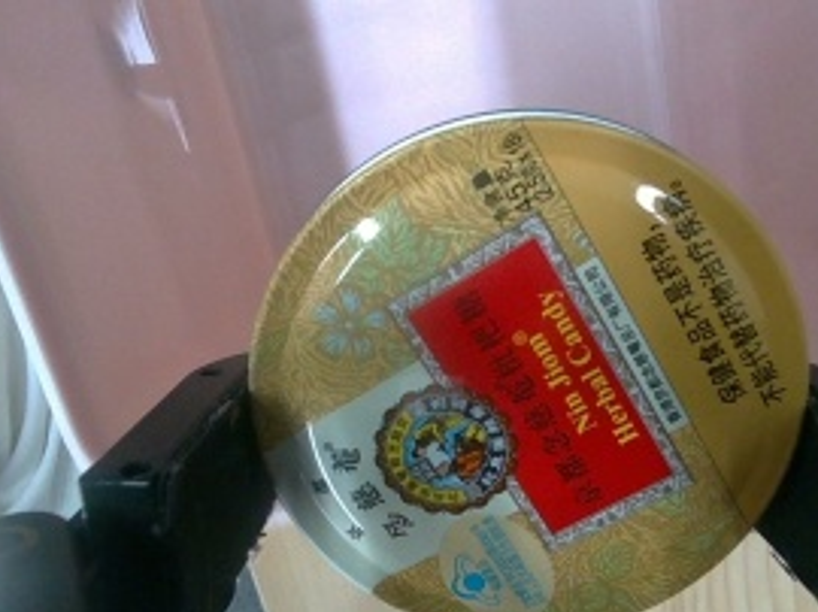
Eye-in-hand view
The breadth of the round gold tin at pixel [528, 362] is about 6.7 centimetres.
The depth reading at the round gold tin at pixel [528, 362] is 8.0 centimetres.
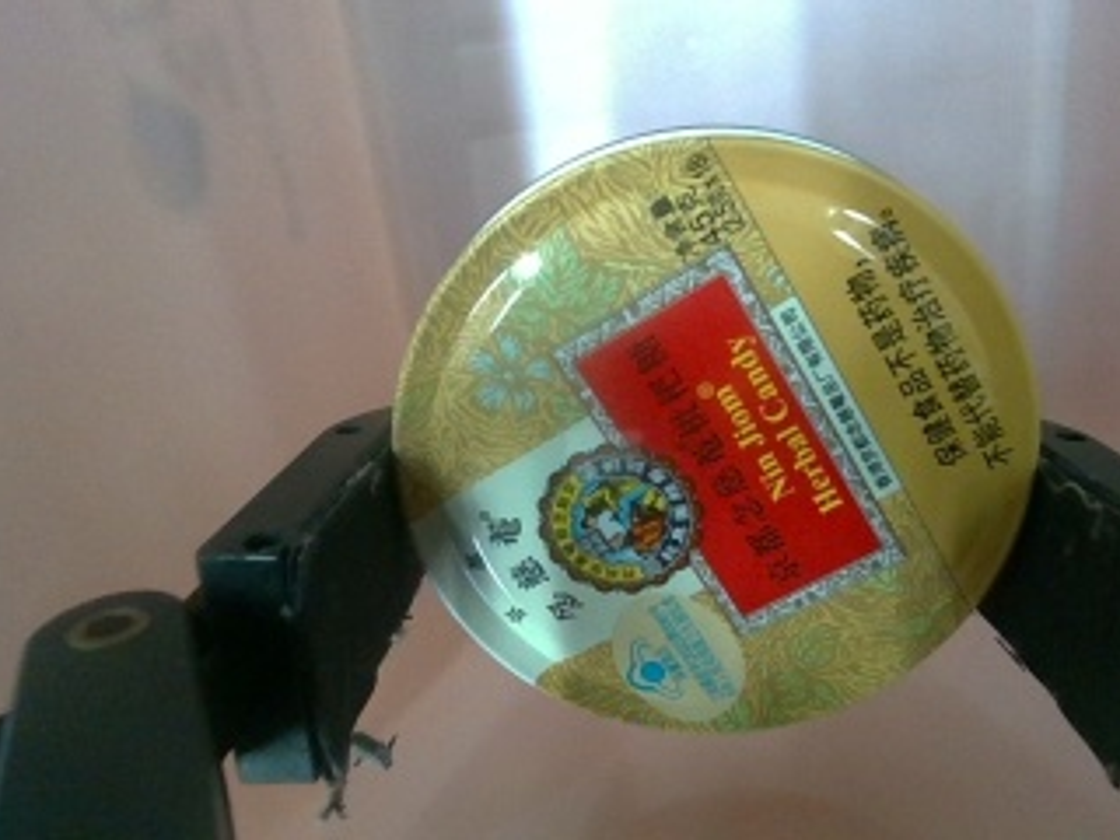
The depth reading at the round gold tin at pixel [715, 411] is 7.9 centimetres.
